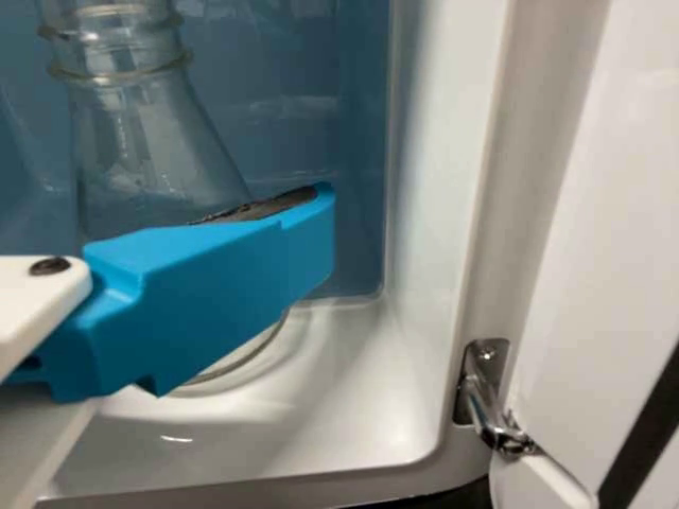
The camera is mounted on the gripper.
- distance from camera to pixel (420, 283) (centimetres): 14.4
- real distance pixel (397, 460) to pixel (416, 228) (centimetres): 7.3
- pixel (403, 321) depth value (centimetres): 16.9
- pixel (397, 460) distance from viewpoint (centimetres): 14.6
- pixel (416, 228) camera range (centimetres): 14.4
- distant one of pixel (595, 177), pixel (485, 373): pixel (485, 373)
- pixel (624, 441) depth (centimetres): 9.0
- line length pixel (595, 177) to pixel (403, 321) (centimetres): 9.9
